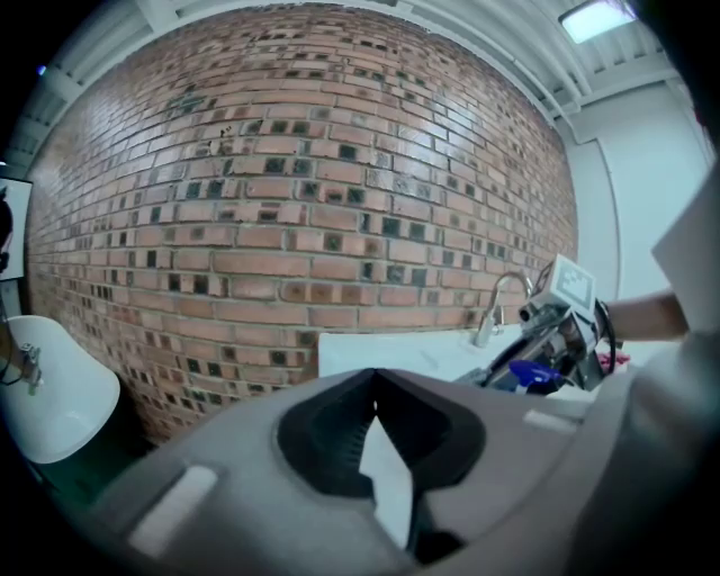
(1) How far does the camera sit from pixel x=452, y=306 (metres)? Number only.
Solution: 0.504
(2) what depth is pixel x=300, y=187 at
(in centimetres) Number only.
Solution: 35.5
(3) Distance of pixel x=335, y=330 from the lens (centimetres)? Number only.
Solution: 42.5
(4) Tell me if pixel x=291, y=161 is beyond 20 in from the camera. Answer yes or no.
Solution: no
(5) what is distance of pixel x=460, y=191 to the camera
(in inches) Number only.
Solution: 18.0
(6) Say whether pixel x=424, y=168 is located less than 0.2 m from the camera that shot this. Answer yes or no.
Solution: no
